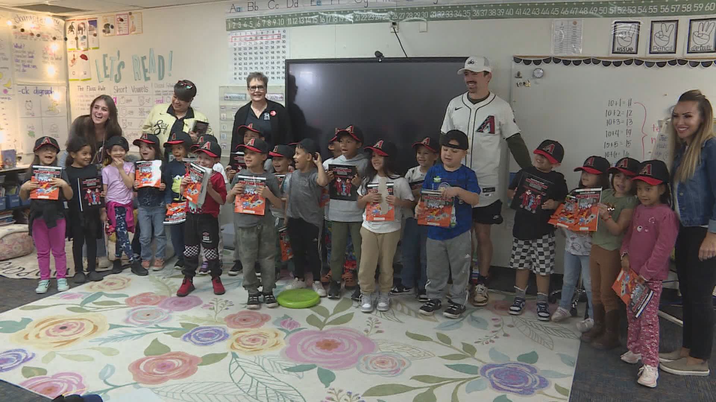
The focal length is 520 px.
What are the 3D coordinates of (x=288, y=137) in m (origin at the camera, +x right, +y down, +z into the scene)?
(-0.60, -0.55, 4.48)

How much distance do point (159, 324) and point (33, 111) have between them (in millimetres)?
3952

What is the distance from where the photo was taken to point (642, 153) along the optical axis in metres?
3.93

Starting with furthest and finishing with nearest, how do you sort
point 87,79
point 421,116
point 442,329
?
point 87,79 → point 421,116 → point 442,329

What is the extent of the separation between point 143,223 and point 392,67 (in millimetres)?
2494

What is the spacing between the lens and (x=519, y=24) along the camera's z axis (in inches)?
161

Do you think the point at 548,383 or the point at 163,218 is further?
the point at 163,218

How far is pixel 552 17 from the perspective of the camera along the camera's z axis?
3.99m

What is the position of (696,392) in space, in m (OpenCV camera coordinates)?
(1.76, 1.00, 2.69)

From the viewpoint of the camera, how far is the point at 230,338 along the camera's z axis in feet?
10.6

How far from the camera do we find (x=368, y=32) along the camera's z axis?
180 inches

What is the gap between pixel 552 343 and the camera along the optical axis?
10.6ft

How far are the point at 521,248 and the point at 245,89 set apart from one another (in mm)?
3126

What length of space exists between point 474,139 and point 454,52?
0.93 meters

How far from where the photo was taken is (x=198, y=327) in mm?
3381

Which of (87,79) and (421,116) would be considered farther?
(87,79)

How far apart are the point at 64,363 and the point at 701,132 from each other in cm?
367

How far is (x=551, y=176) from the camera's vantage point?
136 inches

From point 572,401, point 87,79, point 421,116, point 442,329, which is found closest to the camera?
point 572,401

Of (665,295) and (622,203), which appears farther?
(665,295)

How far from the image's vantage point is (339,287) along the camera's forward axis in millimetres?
3947

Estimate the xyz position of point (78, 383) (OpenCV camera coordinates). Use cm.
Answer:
(-147, 96, 273)

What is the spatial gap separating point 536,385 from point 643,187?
1216 mm
